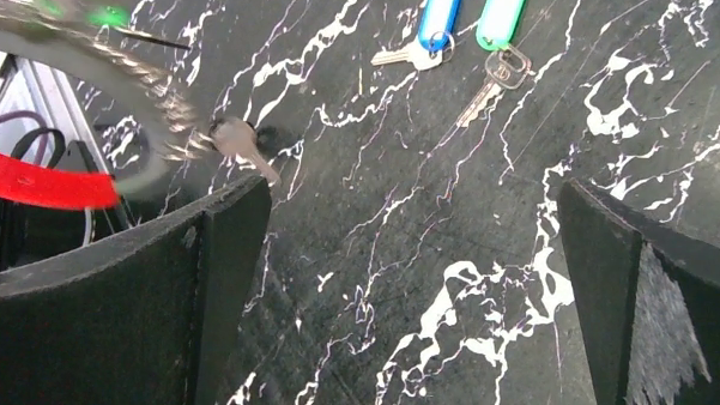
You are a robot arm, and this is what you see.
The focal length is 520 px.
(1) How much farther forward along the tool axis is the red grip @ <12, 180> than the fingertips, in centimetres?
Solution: 5 cm ahead.
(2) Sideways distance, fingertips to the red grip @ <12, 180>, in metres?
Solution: About 0.18 m left.
